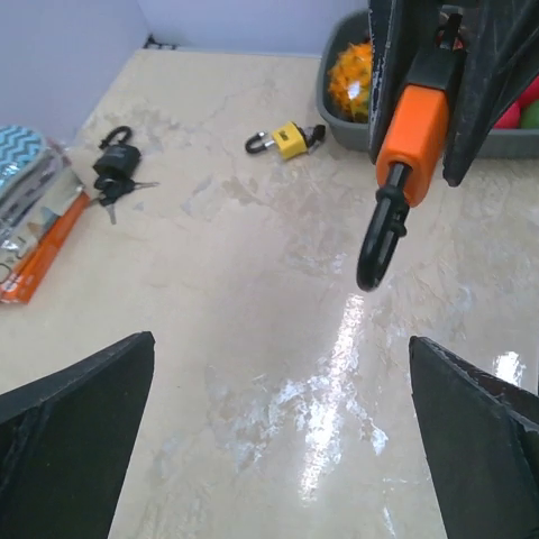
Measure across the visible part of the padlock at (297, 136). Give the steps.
Actual span ≈ 11.1 cm
Endpoints: (250, 153), (324, 128)
Apparent span = √((324 - 250)² + (153 - 128)²) = 78 px
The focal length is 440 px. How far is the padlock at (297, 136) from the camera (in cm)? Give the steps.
Depth = focal length × actual span / apparent span = 440 × 11.1 / 78 = 62.6 cm
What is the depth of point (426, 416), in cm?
12.6
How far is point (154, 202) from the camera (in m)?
0.610
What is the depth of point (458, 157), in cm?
16.1
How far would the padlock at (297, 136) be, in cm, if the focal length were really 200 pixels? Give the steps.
Depth = focal length × actual span / apparent span = 200 × 11.1 / 78 = 28.5 cm
